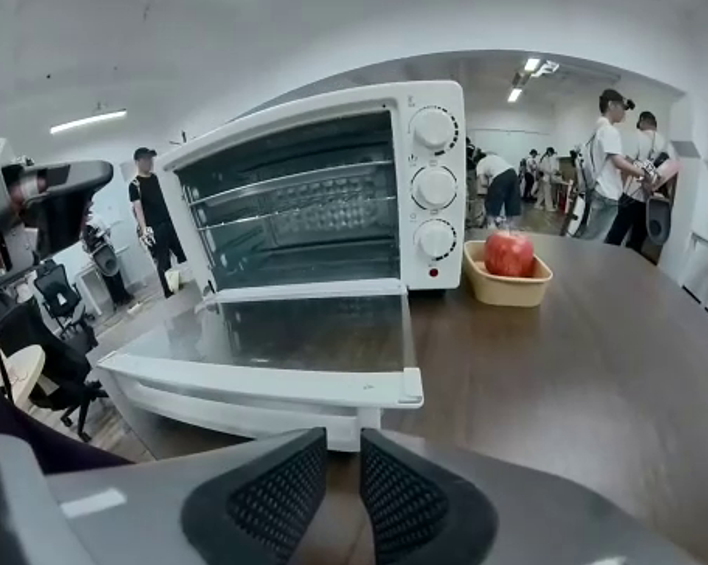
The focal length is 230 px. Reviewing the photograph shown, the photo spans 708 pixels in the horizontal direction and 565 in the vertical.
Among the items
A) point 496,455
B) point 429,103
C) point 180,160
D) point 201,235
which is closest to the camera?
point 496,455

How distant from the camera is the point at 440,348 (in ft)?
0.827

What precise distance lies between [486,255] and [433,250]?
0.464ft

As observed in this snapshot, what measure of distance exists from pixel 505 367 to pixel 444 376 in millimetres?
69

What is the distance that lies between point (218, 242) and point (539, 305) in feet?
1.714

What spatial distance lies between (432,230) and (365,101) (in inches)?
6.56

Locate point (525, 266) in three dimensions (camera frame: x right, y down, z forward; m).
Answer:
(0.270, -0.032, 0.325)

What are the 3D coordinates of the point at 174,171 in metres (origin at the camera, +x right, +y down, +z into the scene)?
(-0.269, -0.177, 0.293)

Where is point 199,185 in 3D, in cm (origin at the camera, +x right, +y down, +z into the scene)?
(-24.5, -16.2, 32.8)

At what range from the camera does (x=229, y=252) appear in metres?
0.374

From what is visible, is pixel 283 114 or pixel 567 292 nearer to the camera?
pixel 283 114

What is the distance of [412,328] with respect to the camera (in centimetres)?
29.3

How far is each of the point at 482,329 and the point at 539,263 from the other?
170 mm

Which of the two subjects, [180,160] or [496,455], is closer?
[496,455]

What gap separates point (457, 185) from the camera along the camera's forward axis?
26.1 cm

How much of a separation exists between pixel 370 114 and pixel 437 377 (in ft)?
0.986

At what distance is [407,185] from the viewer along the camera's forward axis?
266 millimetres

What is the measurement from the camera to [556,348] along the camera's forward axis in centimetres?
21.7

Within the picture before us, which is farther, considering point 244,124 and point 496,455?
point 244,124

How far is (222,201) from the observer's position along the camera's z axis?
32.6cm

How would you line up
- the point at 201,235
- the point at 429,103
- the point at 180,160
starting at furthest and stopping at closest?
the point at 201,235
the point at 180,160
the point at 429,103

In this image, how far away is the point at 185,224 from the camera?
1.073 feet

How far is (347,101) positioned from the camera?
8.94 inches
